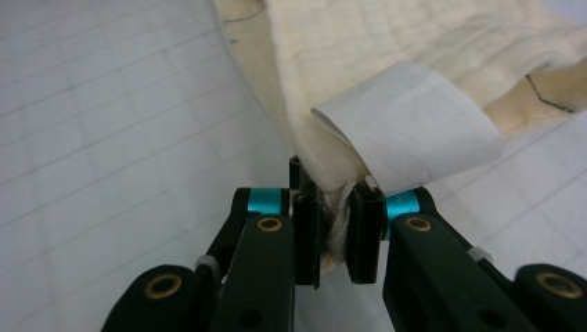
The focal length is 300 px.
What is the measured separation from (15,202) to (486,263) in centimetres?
16.7

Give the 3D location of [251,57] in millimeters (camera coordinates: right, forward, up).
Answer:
(-21, 149, 54)

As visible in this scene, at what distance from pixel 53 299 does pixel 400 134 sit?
12.9 centimetres

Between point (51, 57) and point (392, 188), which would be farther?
point (51, 57)

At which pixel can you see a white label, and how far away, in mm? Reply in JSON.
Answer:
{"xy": [416, 125], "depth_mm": 81}

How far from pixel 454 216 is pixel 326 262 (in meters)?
0.058

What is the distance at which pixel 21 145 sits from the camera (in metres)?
0.137

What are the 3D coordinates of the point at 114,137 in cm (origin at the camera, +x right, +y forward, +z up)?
(-8.2, 13.7, 1.3)

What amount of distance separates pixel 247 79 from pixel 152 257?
3.50 inches

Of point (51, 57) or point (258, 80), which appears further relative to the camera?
point (51, 57)

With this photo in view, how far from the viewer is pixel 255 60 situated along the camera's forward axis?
14.7cm

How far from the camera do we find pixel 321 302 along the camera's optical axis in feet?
0.335

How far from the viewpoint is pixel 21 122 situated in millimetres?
143

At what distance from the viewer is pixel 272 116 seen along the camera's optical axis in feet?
0.435

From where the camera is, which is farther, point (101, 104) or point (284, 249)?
point (101, 104)

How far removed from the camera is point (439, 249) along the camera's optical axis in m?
0.060

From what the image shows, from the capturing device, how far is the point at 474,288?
0.050 meters

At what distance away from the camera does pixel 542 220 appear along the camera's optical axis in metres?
0.112
